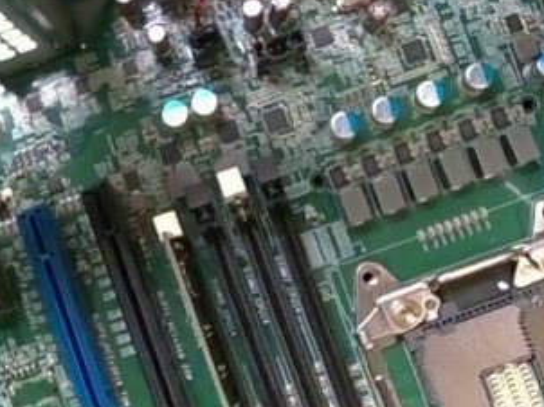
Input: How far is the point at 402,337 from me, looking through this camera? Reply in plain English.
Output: The camera is 21.2 centimeters from the point at 402,337.
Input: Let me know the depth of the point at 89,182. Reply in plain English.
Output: Close to 21.4 centimeters.
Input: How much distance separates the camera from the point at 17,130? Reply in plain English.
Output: About 21.4 centimeters.
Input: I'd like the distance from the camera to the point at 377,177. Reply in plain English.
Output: Roughly 21.5 centimeters from the viewpoint.
